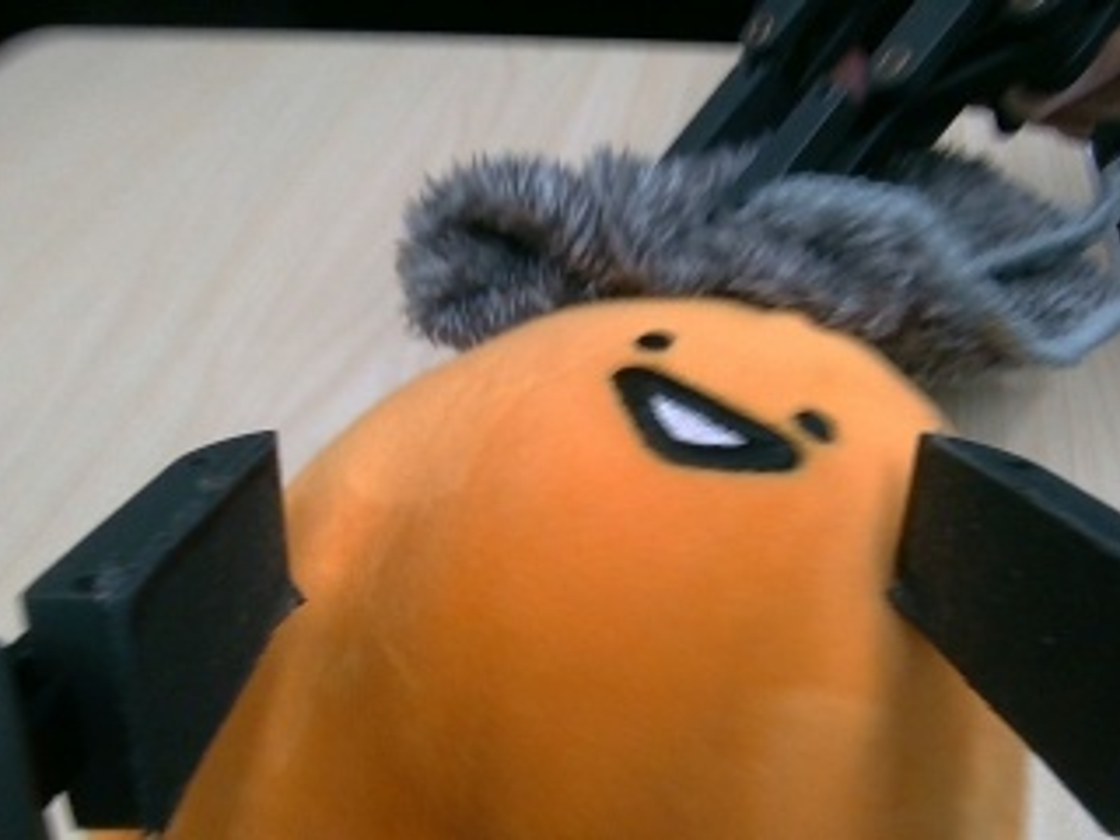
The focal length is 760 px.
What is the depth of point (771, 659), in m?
0.088
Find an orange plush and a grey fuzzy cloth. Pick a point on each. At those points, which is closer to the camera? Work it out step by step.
Orange plush: pixel (593, 652), depth ≈ 8.8 cm
Grey fuzzy cloth: pixel (925, 257), depth ≈ 13.2 cm
Comparison: 8.8 < 13.2
Answer: orange plush
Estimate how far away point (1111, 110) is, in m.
0.177
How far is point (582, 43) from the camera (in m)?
0.398
